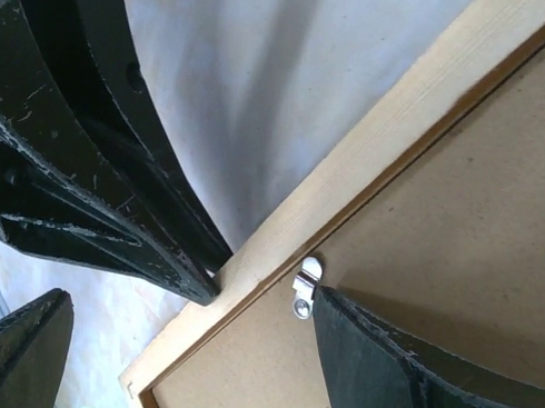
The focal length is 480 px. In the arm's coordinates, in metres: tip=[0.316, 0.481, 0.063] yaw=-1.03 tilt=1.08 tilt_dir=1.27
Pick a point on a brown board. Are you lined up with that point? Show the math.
Brown board: pixel (508, 250)
Where the gripper would land if it went straight down: (261, 282)
Gap right in the picture: about 0.075 m
Gap up in the picture: about 0.022 m
Picture right, in the arm's axes = (cos(yaw), sin(yaw)) = (cos(-1.03), sin(-1.03)) = (0.515, -0.857)
Picture up, in the arm's axes = (-sin(yaw), cos(yaw)) = (0.857, 0.515)
Move = gap right * picture right + gap up * picture up = 0.075 * (0.515, -0.857) + 0.022 * (0.857, 0.515) = (0.057, -0.053) m
New position = tip + move = (0.316, 0.481) + (0.057, -0.053) = (0.373, 0.428) m
Distance to move = sqrt(0.057^2 + (-0.053)^2) = 0.078 m
Lined up (within 0.02 m)? 0.078 >= 0.02, so no
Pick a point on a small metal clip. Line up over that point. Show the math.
Small metal clip: pixel (311, 267)
Where the gripper would land if it went straight down: (261, 282)
Gap right in the picture: about 0.021 m
Gap up in the picture: about 0.008 m
Picture right, in the arm's axes = (cos(yaw), sin(yaw)) = (cos(-1.03), sin(-1.03)) = (0.515, -0.857)
Picture up, in the arm's axes = (-sin(yaw), cos(yaw)) = (0.857, 0.515)
Move = gap right * picture right + gap up * picture up = 0.021 * (0.515, -0.857) + 0.008 * (0.857, 0.515) = (0.018, -0.014) m
New position = tip + move = (0.316, 0.481) + (0.018, -0.014) = (0.334, 0.467) m
Distance to move = sqrt(0.018^2 + (-0.014)^2) = 0.023 m
Lined up before moving (within 0.02 m)? 0.023 >= 0.02, so no
